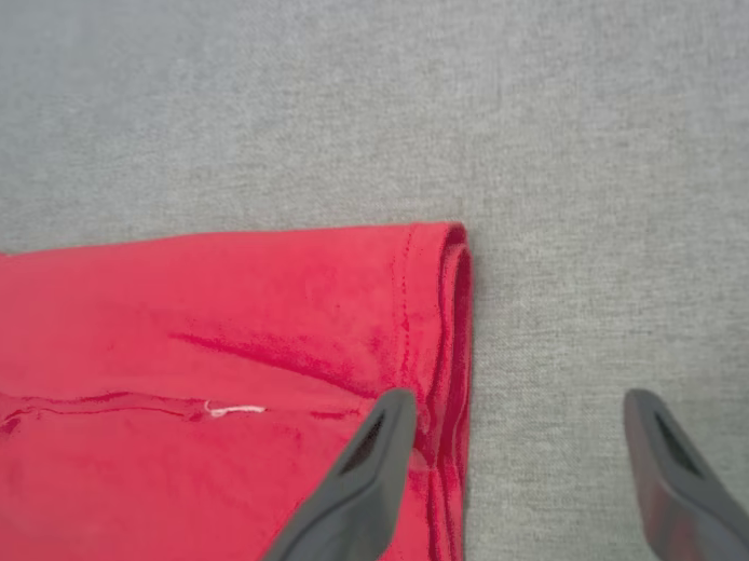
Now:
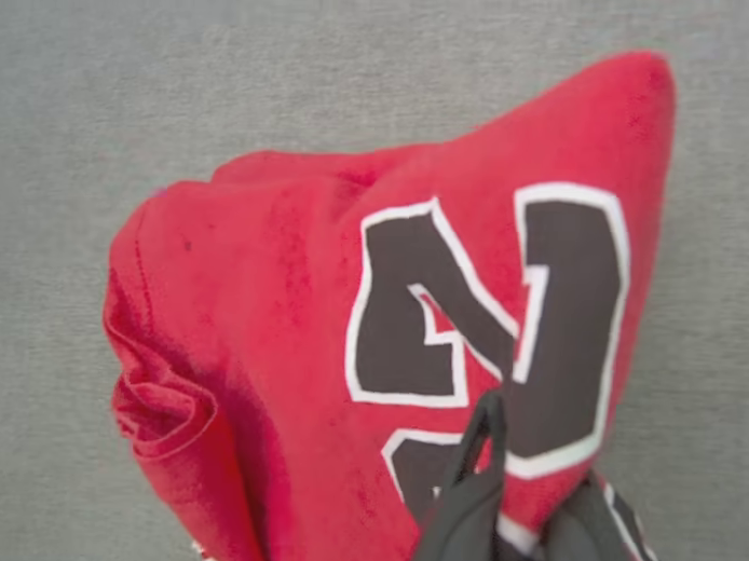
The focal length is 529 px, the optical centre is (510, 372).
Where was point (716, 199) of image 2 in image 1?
[698, 187]
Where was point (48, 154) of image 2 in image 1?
[28, 204]
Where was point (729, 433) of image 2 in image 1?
[732, 443]
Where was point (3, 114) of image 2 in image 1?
out of view
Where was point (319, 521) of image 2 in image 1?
out of view
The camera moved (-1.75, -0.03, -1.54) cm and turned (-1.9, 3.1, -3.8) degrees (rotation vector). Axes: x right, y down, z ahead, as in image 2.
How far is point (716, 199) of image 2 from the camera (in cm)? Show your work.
Same point in image 1: (698, 187)
Lens distortion: small
With the camera's turn undone = (698, 187) rotated by (1.9, -3.1, 3.8) degrees = (681, 183)
Parallax in x = 681 − 716 = -35 px
Pixels from centre = 681 − 510 = 171 px
Depth = (focal length × move right − pixels from centre × move ahead) ÷ parallax = (529 × (-1.75) − 171 × (-1.54)) ÷ (-35) = (-925.75 − (-263.34)) ÷ (-35) = -662.41 ÷ (-35) = 18.9 cm
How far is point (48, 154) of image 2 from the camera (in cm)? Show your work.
Same point in image 1: (28, 204)
Lens distortion: too large to triangulate
Estimated depth ≈ 25.3 cm
